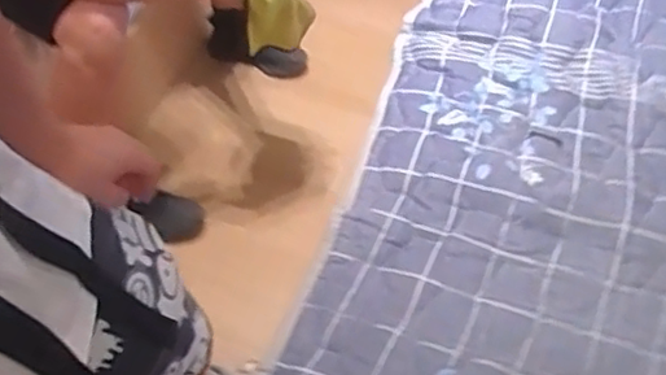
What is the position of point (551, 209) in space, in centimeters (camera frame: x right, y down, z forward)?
(33.6, 3.4, 116.2)

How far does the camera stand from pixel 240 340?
1.560m

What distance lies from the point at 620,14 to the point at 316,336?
2.898ft

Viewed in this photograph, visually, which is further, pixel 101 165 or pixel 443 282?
pixel 443 282

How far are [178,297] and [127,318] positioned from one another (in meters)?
0.100

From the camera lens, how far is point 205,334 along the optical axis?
3.056ft

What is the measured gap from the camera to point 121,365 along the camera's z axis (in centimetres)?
71.0

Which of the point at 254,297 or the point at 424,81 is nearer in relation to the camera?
the point at 424,81

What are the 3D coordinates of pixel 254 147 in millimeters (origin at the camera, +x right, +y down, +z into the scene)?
(-201, -104, 1978)

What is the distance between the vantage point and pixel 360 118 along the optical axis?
83.26 inches

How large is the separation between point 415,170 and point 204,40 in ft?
3.571

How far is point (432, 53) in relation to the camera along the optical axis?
1.397 m

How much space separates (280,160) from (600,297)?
41.15 inches

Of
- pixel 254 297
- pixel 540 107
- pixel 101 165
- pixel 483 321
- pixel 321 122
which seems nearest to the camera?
pixel 101 165

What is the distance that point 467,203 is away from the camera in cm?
117.8

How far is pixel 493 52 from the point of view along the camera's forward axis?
1.382 m

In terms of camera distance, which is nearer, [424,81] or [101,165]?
[101,165]

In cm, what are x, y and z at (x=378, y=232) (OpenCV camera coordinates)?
(6.9, 6.8, 114.4)

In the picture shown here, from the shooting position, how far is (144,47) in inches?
75.84

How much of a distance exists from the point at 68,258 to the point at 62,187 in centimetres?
6.5

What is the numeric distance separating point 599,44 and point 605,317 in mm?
581

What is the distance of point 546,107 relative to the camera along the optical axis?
1.310 m

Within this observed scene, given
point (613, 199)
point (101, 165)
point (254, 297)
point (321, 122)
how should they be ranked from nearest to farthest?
point (101, 165) < point (613, 199) < point (254, 297) < point (321, 122)
